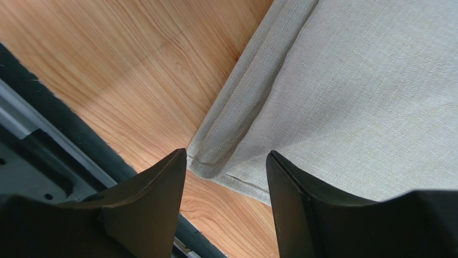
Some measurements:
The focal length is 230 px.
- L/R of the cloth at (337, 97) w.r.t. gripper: right
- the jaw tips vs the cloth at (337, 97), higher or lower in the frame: lower
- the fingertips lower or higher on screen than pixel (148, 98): lower
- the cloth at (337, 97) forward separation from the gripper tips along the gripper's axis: 31 millimetres
